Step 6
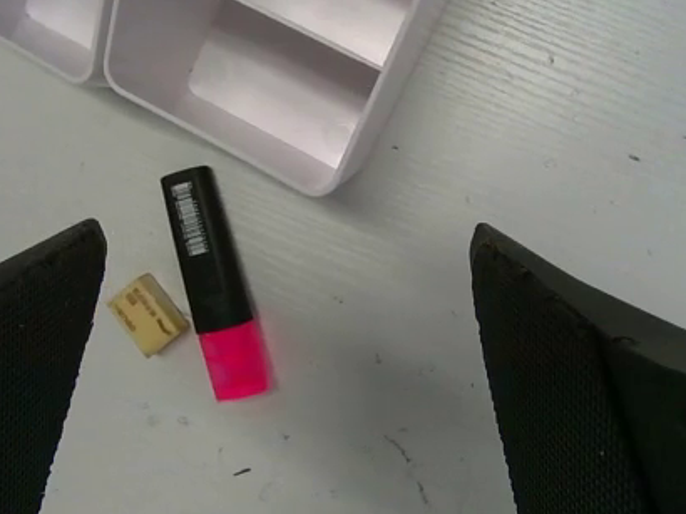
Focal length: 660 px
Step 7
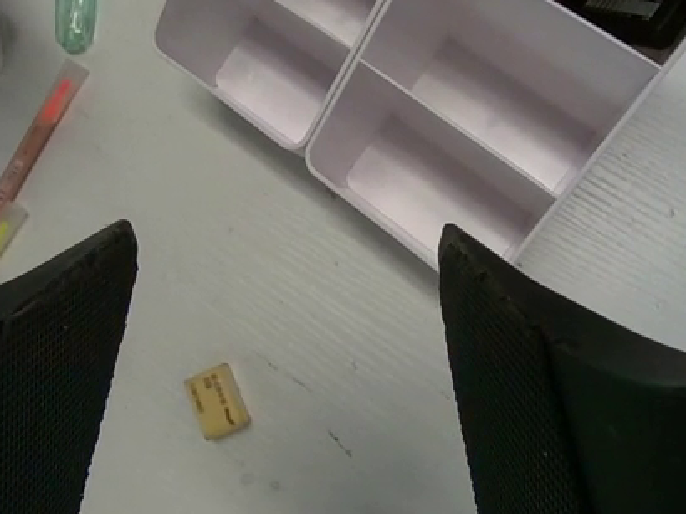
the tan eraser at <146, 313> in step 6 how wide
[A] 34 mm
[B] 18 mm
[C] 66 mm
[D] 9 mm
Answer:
A
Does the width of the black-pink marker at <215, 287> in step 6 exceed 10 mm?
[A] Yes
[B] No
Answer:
A
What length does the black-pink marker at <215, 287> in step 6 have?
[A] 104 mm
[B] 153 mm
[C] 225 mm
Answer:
A
